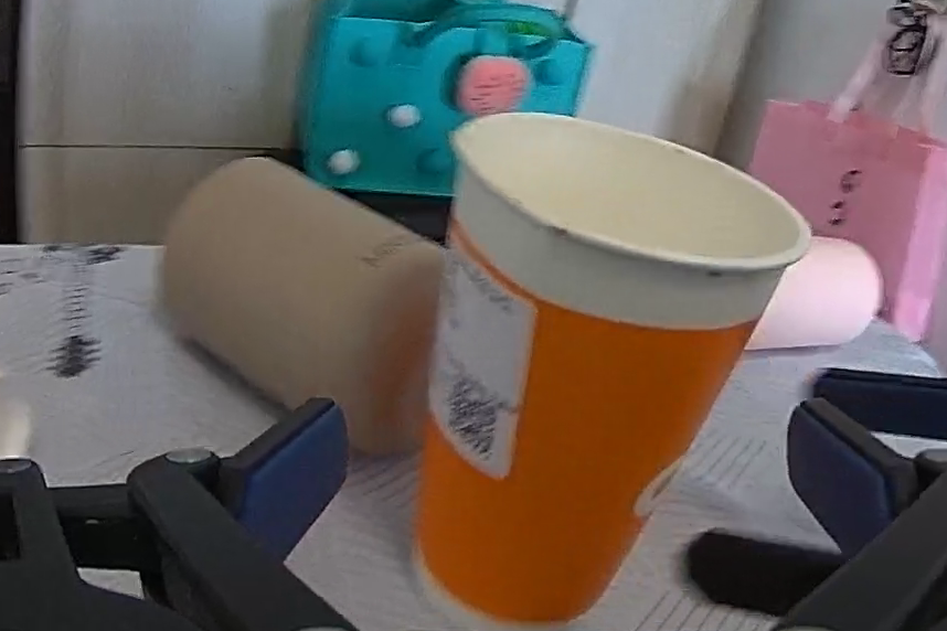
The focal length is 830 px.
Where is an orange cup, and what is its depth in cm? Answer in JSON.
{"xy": [613, 267], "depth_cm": 15.6}
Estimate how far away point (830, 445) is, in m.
0.125
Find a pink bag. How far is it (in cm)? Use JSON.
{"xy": [864, 178], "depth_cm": 99.9}
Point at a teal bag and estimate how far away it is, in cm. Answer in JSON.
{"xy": [404, 57], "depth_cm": 80.1}
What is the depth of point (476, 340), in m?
0.175
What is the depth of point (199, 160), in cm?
92.6
